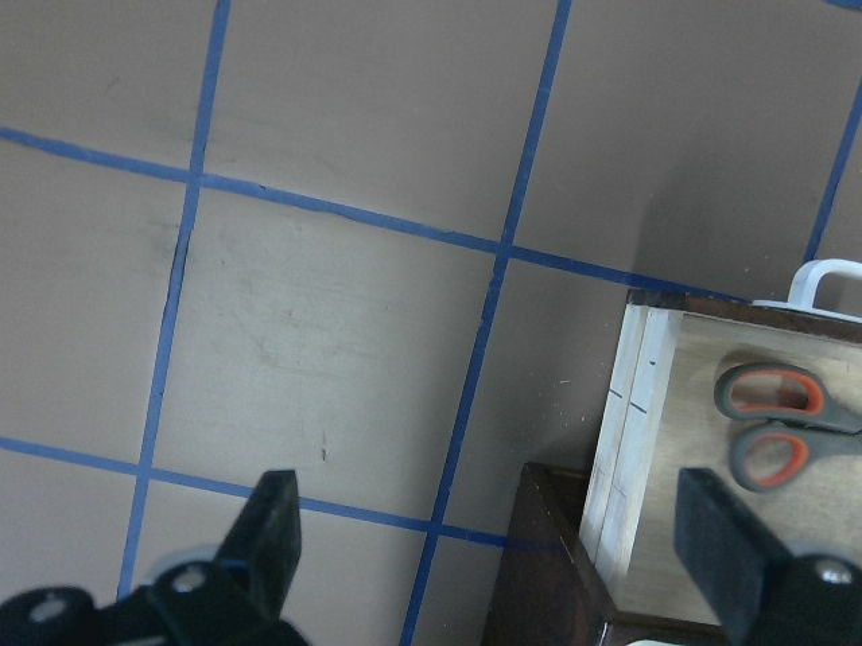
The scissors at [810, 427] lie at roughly 39.2 cm from the camera.
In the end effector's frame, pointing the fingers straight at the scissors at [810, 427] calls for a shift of 21.3 cm right and 7.5 cm down.
